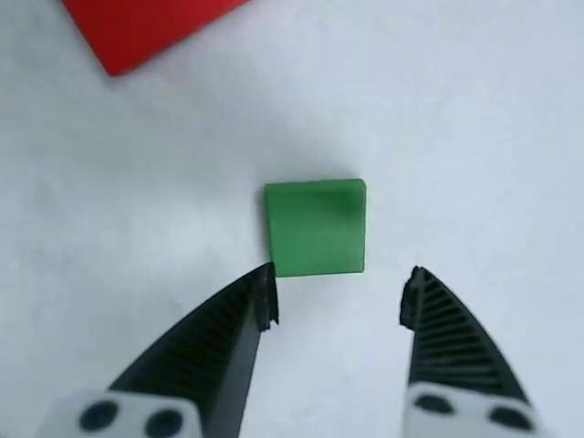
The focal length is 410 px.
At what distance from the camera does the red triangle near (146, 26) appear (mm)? I'd say 123mm.
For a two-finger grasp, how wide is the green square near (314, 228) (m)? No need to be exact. My estimate is 0.04m.
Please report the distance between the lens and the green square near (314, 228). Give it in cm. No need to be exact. 15cm or so.
